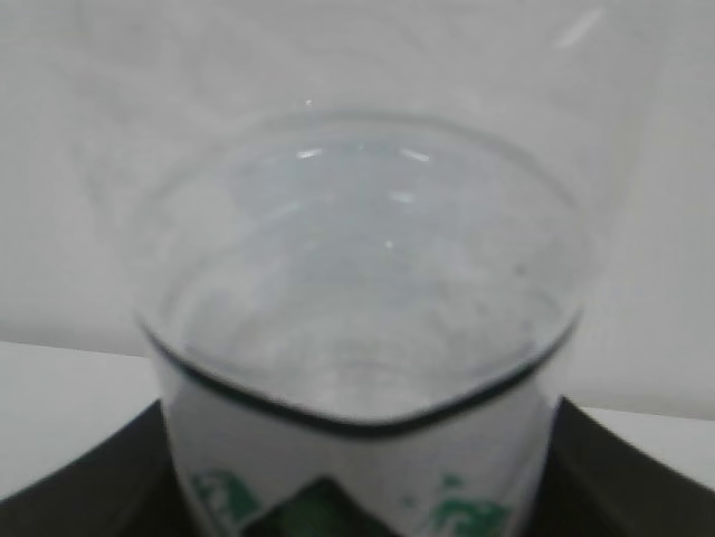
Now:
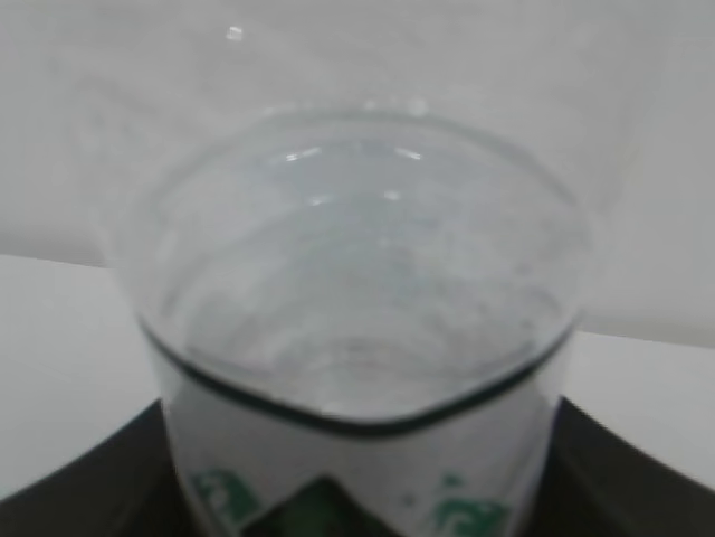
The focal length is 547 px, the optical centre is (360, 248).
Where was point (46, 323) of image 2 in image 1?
[116, 413]
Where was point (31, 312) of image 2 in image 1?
[104, 404]
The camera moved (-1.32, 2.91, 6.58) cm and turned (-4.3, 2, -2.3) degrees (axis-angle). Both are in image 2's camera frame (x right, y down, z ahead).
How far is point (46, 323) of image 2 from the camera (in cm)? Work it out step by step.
Same point in image 1: (116, 413)
Lens distortion: small
Without the rotation = (116, 413) rotated by (4.3, -2, 2.3) degrees = (92, 361)
Disparity in x = 92 - 46 = 46 px
Pixels from centre = 92 - 360 = -268 px
Depth = (focal length × move right - pixels from centre × move ahead) / disparity = (547 × (-1.32) - (-268) × 6.58) / 46 = (-722.04 - (-1763.44)) / 46 = 1041.4 / 46 = 22.6 cm
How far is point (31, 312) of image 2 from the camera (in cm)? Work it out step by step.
Same point in image 1: (104, 404)
Lens distortion: small
Without the rotation = (104, 404) rotated by (4.3, -2, 2.3) degrees = (80, 352)
Disparity in x = 80 - 31 = 49 px
Pixels from centre = 80 - 360 = -280 px
Depth = (focal length × move right - pixels from centre × move ahead) / disparity = (547 × (-1.32) - (-280) × 6.58) / 49 = (-722.04 - (-1842.4)) / 49 = 1120.36 / 49 = 22.9 cm
